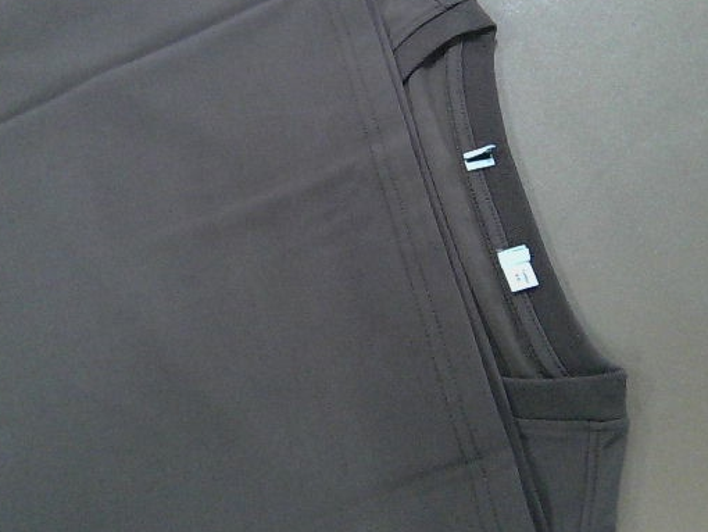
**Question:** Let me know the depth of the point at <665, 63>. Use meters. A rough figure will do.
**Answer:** 0.29 meters from the camera.

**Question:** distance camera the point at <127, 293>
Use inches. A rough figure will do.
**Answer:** 14 inches from the camera.

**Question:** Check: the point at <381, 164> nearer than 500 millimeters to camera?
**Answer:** Yes

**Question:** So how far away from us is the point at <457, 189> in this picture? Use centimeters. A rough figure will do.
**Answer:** Maybe 30 centimeters.

